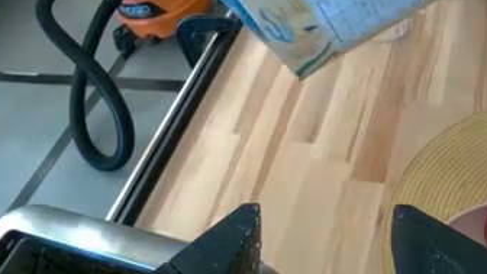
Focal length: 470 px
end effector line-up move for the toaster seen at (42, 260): 20 cm to the left; 15 cm down.
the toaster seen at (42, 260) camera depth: 35 cm.
